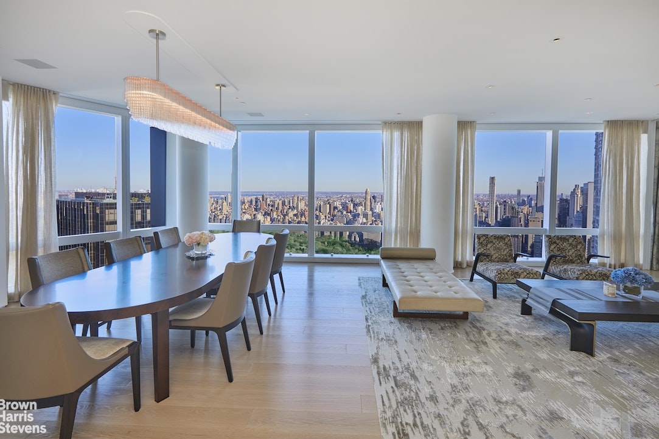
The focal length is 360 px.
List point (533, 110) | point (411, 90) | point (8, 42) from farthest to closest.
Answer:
point (533, 110)
point (411, 90)
point (8, 42)

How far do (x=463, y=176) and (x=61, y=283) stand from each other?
6.06 metres

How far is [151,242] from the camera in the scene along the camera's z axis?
6.35 meters

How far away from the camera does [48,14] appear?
2.68 meters

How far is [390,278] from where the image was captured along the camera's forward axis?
13.8 ft

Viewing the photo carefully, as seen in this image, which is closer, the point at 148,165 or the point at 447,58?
the point at 447,58

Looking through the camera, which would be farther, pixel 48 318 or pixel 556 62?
pixel 556 62

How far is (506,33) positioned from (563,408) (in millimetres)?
2801

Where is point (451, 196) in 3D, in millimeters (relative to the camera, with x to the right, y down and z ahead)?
(2102, -392, 6102)

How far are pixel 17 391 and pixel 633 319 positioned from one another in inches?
166

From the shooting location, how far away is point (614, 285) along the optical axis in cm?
355

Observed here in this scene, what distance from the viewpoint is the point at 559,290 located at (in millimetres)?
3705

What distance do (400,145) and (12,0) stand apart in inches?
216

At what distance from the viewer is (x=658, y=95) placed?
15.3 ft

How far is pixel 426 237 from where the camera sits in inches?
246

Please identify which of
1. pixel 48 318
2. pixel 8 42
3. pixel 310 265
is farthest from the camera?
pixel 310 265

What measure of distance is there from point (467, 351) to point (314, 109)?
4.18m

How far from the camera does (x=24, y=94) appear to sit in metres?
4.48

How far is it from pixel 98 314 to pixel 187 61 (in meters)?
2.76

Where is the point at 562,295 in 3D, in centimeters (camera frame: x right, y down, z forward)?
(231, 76, 352)

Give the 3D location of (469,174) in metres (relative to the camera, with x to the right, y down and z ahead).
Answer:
(2.56, -0.82, 6.50)

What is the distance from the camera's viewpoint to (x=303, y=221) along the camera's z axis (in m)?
7.14
